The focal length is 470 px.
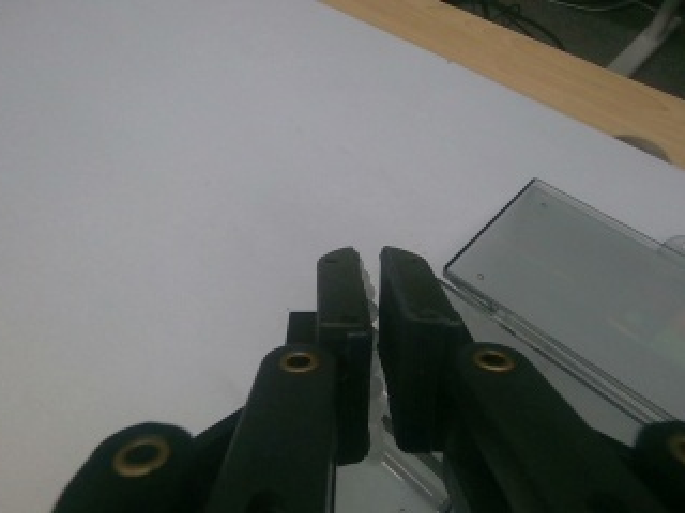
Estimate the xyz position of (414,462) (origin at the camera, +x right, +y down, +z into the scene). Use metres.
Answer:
(0.032, 0.094, 0.212)

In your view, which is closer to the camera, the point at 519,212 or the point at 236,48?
the point at 519,212

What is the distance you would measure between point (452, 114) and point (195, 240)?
20.2 cm

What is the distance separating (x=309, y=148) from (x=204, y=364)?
0.164m

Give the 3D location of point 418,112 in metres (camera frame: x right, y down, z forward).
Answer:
(0.055, -0.105, 0.342)

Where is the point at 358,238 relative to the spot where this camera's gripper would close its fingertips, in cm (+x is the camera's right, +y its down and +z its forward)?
(0.6, -1.7, 17.0)

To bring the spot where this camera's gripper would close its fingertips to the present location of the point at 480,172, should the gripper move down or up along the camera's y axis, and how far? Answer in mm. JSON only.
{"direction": "up", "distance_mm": 62}

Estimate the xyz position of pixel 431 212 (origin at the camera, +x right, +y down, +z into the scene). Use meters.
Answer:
(0.055, -0.027, 0.293)

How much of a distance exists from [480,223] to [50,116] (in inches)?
12.90

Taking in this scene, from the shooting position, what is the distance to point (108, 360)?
0.792ft

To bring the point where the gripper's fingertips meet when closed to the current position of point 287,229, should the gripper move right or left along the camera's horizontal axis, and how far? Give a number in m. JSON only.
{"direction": "left", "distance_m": 0.037}

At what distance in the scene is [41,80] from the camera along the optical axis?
0.371 metres

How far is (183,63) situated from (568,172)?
0.308m

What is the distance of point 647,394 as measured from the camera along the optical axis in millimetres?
231

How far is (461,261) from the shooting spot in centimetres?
27.4

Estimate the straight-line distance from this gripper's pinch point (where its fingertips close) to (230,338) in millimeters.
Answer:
155

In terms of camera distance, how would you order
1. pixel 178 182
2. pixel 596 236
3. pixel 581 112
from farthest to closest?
pixel 581 112 > pixel 178 182 > pixel 596 236

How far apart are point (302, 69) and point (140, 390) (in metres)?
0.270

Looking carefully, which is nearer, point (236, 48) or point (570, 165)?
point (570, 165)

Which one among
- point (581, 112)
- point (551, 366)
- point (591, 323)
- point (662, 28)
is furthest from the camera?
point (662, 28)

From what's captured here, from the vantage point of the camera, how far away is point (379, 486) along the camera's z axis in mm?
208

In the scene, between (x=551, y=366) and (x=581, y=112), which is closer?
(x=551, y=366)

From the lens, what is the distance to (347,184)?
30.6cm

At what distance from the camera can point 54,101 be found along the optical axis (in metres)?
0.356

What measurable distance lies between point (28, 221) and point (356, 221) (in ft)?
0.699

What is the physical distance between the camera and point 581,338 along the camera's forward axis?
247mm

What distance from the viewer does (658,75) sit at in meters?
1.399
